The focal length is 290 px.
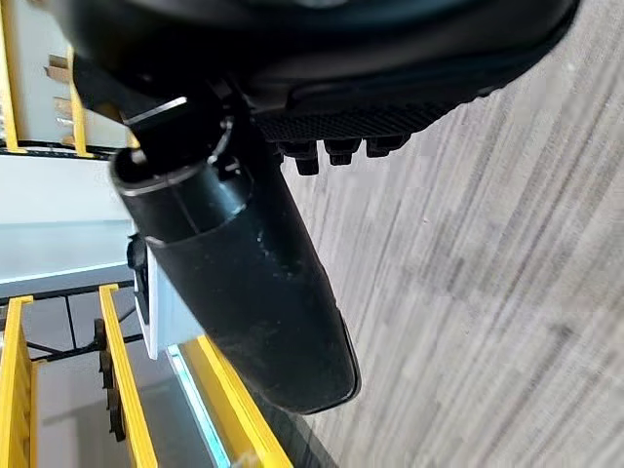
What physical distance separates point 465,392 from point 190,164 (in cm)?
77.2

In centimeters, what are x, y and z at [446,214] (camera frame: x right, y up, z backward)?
(30.1, 5.9, -65.9)

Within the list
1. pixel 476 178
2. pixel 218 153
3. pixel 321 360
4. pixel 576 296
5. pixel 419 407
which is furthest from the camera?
pixel 419 407

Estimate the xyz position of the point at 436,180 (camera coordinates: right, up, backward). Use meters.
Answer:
(0.284, 0.138, -0.673)

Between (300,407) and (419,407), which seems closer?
(300,407)

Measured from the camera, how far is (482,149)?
1.932 feet

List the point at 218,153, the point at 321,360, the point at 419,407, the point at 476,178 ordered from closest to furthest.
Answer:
the point at 218,153 < the point at 321,360 < the point at 476,178 < the point at 419,407

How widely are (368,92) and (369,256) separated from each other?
826 millimetres

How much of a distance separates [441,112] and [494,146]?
618mm

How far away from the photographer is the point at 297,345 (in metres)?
0.076

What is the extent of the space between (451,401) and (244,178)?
0.794 m

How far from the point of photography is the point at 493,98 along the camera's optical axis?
566mm

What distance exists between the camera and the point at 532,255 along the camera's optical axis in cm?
52.9

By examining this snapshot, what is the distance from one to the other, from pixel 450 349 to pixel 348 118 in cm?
72.8

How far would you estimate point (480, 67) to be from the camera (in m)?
0.050

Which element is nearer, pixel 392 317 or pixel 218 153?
pixel 218 153

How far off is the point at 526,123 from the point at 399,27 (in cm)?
63.3

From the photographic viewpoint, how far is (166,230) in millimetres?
57

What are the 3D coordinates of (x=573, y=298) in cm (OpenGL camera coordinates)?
(43.2, -9.5, -48.4)

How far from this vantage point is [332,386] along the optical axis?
88 mm

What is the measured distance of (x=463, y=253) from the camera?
631 millimetres

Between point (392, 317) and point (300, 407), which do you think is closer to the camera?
point (300, 407)

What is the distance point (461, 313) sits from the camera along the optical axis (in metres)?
0.643
